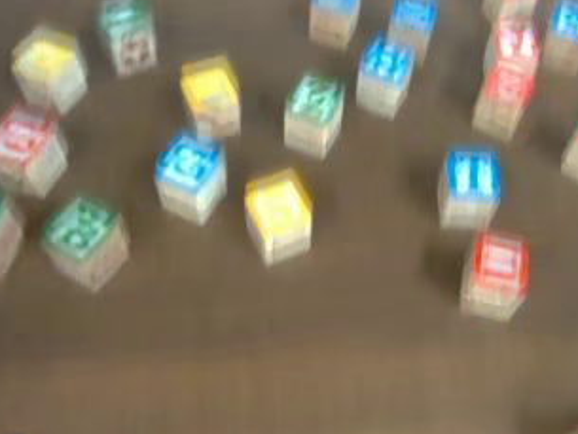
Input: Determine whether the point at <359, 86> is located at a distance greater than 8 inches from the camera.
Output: yes
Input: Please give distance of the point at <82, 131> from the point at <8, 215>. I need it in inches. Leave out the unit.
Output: 3
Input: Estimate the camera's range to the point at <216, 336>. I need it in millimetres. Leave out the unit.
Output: 338
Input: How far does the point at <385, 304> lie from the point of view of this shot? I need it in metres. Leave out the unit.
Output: 0.35
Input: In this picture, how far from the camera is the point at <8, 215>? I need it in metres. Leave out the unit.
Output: 0.36
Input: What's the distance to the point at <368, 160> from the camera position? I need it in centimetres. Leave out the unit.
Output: 41
